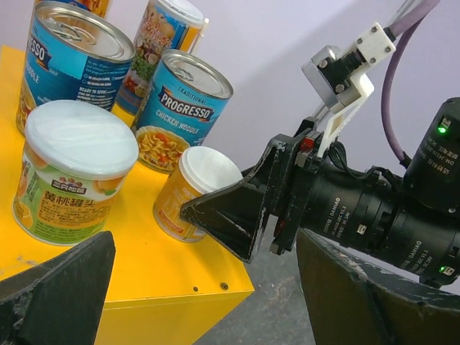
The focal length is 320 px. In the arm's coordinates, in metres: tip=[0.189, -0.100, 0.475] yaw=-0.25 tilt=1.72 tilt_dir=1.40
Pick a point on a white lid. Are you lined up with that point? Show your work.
White lid: pixel (78, 137)
Going straight down, the gripper lands at: (119, 343)
Gap right in the image ≈ -0.075 m
Gap up in the image ≈ 0.086 m
Image right, in the arm's axes = (cos(yaw), sin(yaw)) = (cos(-0.25), sin(-0.25)) = (0.969, -0.247)
Image up, in the arm's axes = (-sin(yaw), cos(yaw)) = (0.247, 0.969)
Move = gap right · image right + gap up · image up = -0.075 · (0.969, -0.247) + 0.086 · (0.247, 0.969) = (-0.051, 0.102) m
Goal = tip + move = (0.189, -0.100) + (-0.051, 0.102) = (0.138, 0.002) m
Length of the move = √((-0.051)² + 0.102²) = 0.114 m
Lined up (within 0.02 m)? 0.114 ≥ 0.02, so no
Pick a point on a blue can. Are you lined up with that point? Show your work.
Blue can: pixel (188, 96)
Going straight down, the gripper lands at: (119, 343)
Gap right in the image ≈ -0.005 m (measured in the arm's xy plane; from this camera angle, the point appears right of the landing spot)
Gap up in the image ≈ 0.199 m
Image right, in the arm's axes = (cos(yaw), sin(yaw)) = (cos(-0.25), sin(-0.25)) = (0.969, -0.247)
Image up, in the arm's axes = (-sin(yaw), cos(yaw)) = (0.247, 0.969)
Move = gap right · image right + gap up · image up = -0.005 · (0.969, -0.247) + 0.199 · (0.247, 0.969) = (0.044, 0.194) m
Goal = tip + move = (0.189, -0.100) + (0.044, 0.194) = (0.233, 0.094) m
Length of the move = √(0.044² + 0.194²) = 0.199 m
Lined up (within 0.02 m)? 0.199 ≥ 0.02, so no
